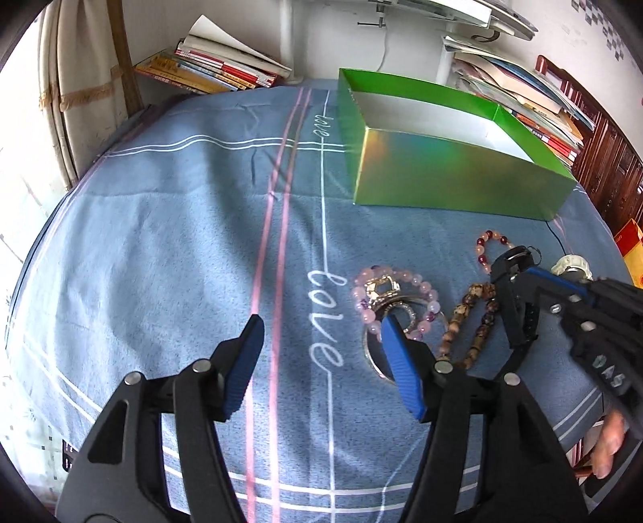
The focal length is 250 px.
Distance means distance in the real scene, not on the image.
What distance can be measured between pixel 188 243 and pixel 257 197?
72 mm

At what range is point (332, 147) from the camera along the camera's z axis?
26.1 centimetres

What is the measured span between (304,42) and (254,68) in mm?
172

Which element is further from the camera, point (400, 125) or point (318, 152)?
point (400, 125)

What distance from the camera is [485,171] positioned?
167 mm

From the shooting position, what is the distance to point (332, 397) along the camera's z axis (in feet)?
0.394

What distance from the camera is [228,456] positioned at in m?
0.095

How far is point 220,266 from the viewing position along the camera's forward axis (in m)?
0.164

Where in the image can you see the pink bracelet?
[386, 290]

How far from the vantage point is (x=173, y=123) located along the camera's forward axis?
0.314 meters

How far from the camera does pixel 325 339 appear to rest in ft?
0.460

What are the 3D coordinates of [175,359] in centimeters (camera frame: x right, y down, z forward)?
(-9.1, 6.5, 12.5)

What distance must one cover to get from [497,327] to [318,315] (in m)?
0.134

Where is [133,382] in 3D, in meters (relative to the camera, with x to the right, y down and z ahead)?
(-0.063, 0.043, 0.056)

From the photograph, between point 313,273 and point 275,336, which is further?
point 313,273

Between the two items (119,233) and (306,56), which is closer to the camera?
(119,233)

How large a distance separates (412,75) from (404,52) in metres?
0.067

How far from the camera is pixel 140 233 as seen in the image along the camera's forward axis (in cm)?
18.2
